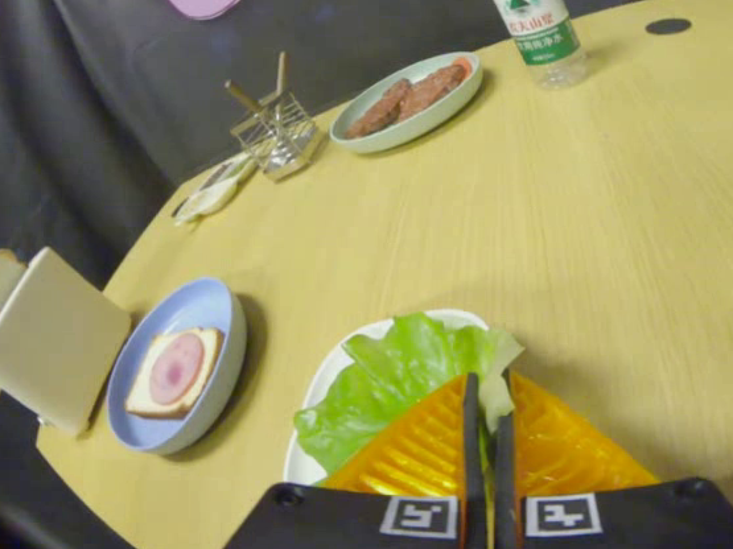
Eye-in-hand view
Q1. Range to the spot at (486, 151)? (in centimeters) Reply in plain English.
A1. The z-distance from the camera to the spot at (486, 151) is 36.3 centimeters.

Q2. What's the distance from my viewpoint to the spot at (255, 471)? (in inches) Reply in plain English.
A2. The spot at (255, 471) sits 10.6 inches from the camera.

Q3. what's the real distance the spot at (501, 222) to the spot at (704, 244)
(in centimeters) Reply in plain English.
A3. The spot at (704, 244) lies at a distance from the spot at (501, 222) of about 14.2 centimeters.

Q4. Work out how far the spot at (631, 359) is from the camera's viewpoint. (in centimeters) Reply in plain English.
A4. The range from the camera to the spot at (631, 359) is 17.1 centimeters.

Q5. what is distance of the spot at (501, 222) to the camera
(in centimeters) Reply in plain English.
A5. From the viewpoint of this photo, the spot at (501, 222) is 28.9 centimeters away.

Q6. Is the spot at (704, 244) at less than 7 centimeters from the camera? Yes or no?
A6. no

